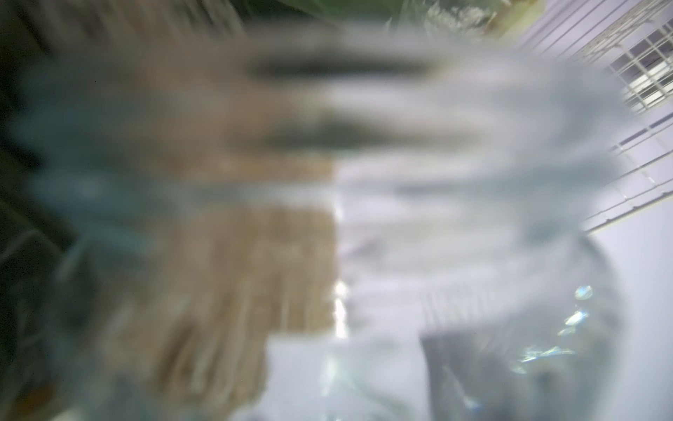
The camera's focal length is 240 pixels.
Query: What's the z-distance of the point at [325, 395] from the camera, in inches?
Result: 3.9
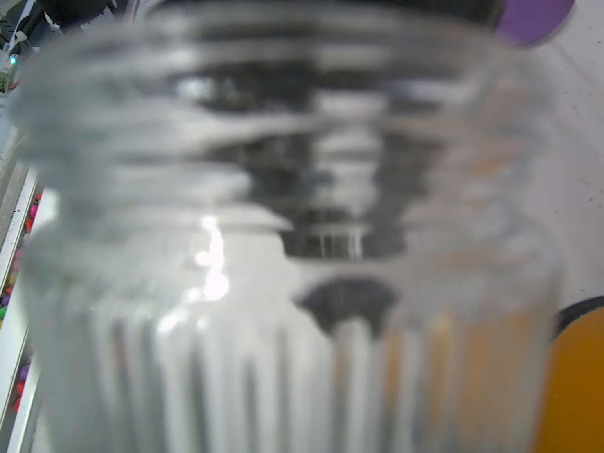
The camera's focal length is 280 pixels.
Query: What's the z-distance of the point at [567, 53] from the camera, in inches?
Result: 11.4
